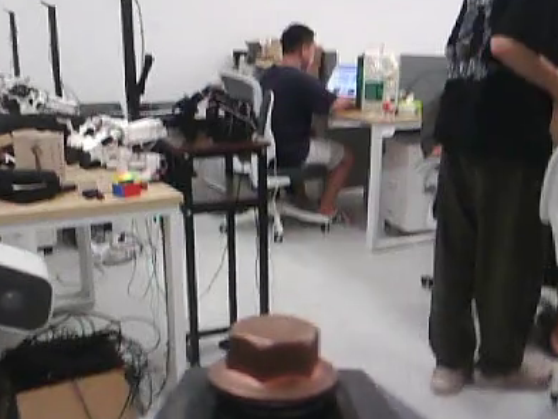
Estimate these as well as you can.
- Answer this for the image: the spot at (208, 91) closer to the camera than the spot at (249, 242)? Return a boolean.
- true
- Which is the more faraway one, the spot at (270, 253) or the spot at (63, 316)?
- the spot at (270, 253)
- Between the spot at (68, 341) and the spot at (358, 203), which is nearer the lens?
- the spot at (68, 341)
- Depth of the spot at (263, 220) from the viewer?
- 2.22 m
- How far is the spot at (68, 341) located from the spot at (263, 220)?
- 0.70 m
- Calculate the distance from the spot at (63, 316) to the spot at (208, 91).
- 1.14 m
